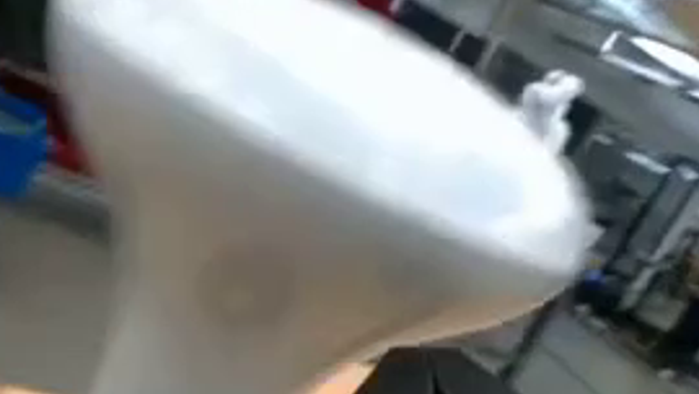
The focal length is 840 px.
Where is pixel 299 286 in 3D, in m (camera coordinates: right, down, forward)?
(-0.007, 0.012, 0.116)

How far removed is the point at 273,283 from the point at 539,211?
0.127 ft

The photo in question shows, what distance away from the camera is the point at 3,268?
2.77 metres

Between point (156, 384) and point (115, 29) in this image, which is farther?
point (156, 384)

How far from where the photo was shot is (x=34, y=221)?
3240mm

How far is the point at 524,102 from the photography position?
3454 millimetres

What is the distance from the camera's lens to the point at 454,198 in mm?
111

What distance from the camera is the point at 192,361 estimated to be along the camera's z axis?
0.414 ft

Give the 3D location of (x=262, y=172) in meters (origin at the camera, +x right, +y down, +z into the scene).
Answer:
(-0.011, -0.003, 0.105)

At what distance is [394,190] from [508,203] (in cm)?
1.8

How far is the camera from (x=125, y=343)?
0.13 meters

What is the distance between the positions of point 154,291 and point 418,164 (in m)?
0.04

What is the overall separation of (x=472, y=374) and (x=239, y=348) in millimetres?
42

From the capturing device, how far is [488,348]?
3827mm

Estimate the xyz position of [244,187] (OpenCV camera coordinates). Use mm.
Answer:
(-13, -1, 107)

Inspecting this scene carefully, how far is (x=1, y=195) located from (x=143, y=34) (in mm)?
2649

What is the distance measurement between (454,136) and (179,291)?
0.04m

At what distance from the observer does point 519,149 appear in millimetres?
125

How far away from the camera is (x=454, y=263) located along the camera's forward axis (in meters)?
0.11
